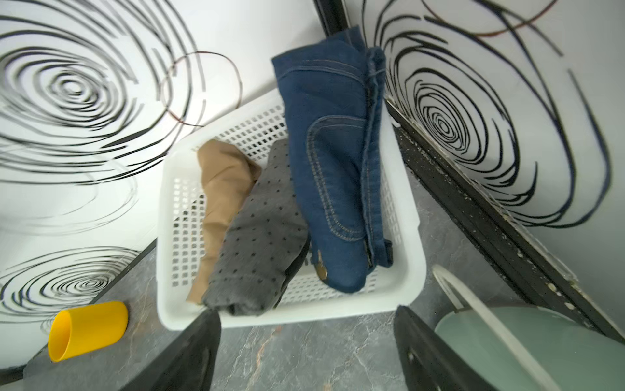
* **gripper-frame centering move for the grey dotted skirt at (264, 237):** 5.2 centimeters to the left, then 6.9 centimeters down
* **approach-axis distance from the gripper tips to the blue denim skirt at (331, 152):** 15.4 centimeters
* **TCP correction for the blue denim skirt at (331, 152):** 2.3 centimeters to the right, then 2.5 centimeters up
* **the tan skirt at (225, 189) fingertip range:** 28.5 centimeters
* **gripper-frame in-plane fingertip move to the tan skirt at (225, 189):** 13.1 centimeters to the left, then 5.8 centimeters down
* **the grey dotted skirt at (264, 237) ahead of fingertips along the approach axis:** 14.8 centimeters
